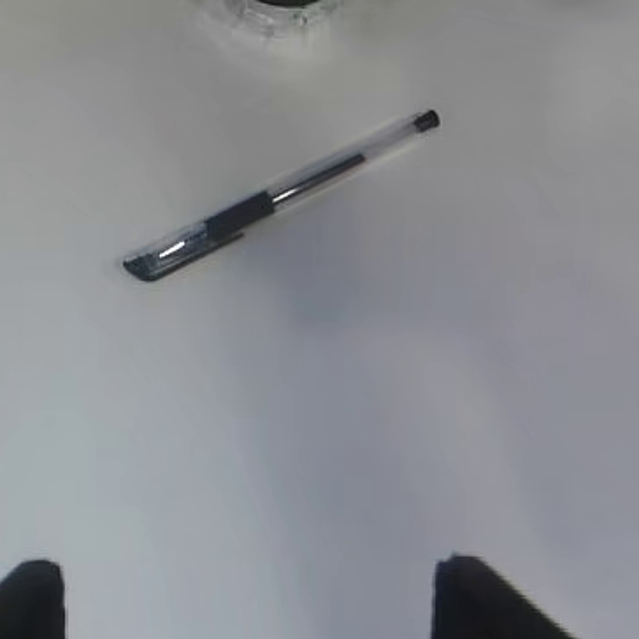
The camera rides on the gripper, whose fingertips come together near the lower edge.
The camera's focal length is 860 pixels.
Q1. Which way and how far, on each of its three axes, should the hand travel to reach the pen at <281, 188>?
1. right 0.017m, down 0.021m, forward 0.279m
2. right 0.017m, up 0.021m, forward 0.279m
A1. 2. right 0.017m, up 0.021m, forward 0.279m

